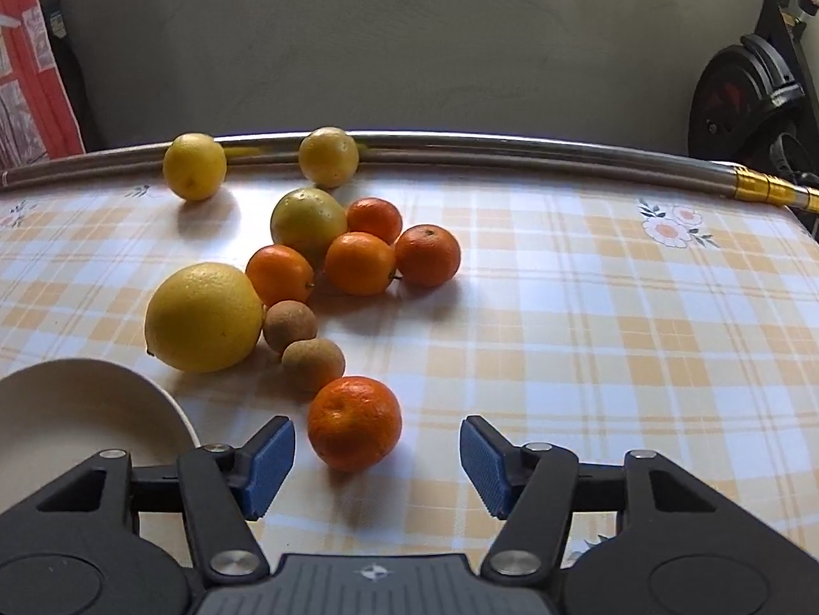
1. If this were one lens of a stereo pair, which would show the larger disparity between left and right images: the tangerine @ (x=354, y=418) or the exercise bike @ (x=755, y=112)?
The tangerine.
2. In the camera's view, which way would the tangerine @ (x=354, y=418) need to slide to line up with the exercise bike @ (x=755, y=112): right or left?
Right.
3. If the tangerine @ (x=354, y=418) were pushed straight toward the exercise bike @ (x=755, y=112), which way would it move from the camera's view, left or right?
Right.
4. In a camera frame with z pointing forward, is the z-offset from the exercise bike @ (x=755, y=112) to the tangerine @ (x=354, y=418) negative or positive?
Negative.
